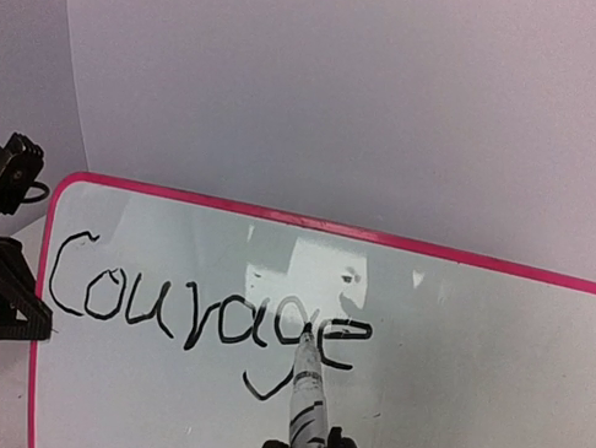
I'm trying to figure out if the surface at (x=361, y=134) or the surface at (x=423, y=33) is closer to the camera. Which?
the surface at (x=423, y=33)
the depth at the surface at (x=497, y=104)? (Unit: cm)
approx. 42.6 cm
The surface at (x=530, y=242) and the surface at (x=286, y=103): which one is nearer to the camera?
the surface at (x=530, y=242)
